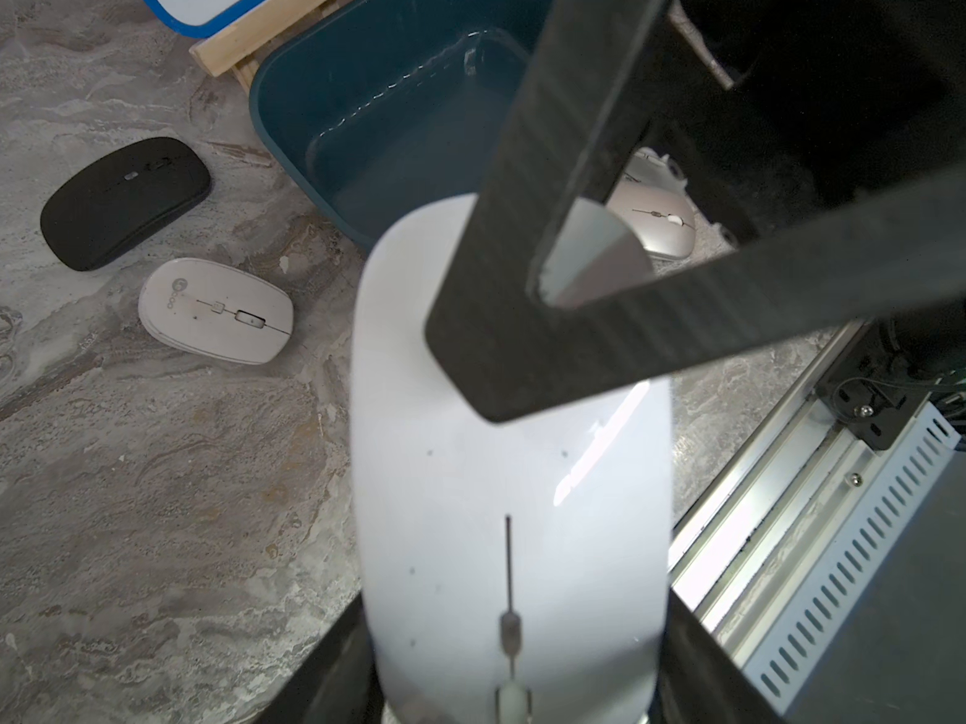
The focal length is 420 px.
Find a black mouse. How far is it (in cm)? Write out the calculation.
Location: (147, 181)
Edges: (96, 160), (147, 236)
Size in the image = sqrt((147 - 96)^2 + (236 - 160)^2) = 92 px
Real size ≈ 6.0 cm
Depth = focal length * real size / size in the image = 420 * 6.0 / 92 = 27.4 cm
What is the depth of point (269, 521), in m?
0.272
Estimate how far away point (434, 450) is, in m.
0.066
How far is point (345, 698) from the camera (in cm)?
6.2
